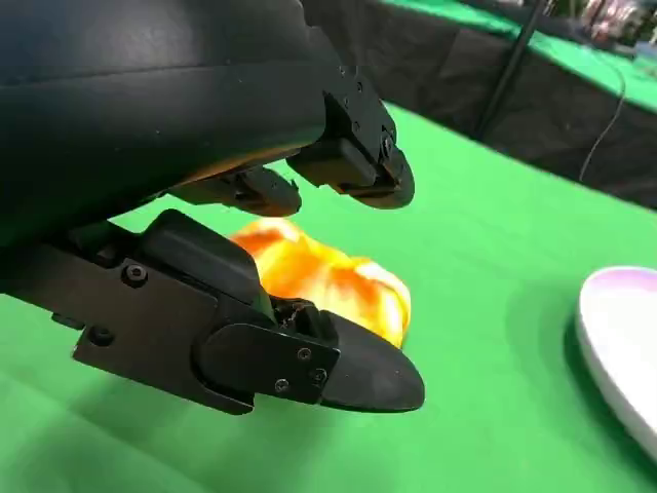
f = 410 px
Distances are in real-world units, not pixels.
line length pixel (211,381) to pixel (633,408)	7.9 inches
pixel (3,349) depth estimate	6.7 inches
real distance pixel (527,234) to pixel (230,226)	10.2 inches
sensor-to-pixel (395,428) distance	7.1 inches
estimated depth of pixel (211,381)	3.5 inches
depth of pixel (230,226)	10.8 inches
